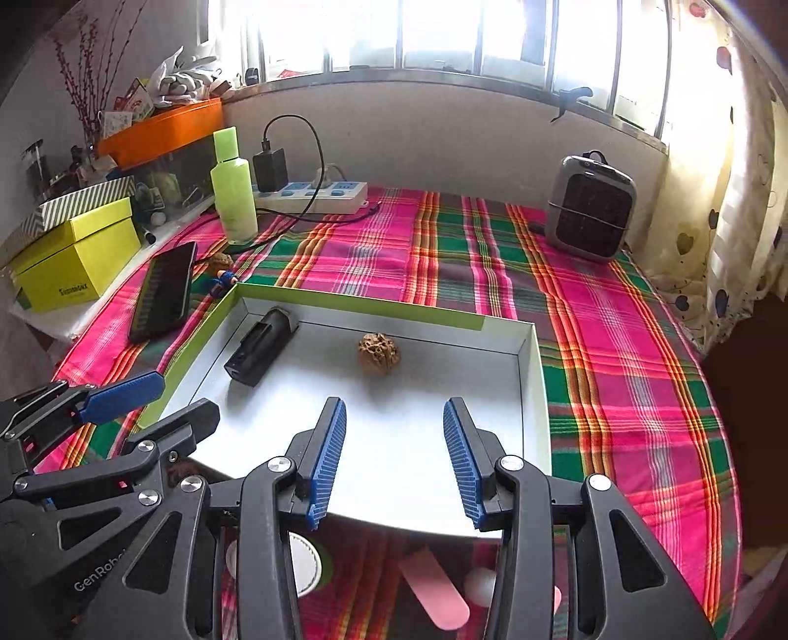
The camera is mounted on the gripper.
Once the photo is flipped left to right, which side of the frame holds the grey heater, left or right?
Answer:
left
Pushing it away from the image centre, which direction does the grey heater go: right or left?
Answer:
right
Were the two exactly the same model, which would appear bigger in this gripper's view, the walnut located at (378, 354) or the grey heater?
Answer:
the walnut
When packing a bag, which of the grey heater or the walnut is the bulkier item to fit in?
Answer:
the grey heater
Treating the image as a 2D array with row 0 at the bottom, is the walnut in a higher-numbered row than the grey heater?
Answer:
no
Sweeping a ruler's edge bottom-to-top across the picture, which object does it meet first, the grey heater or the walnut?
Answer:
the walnut
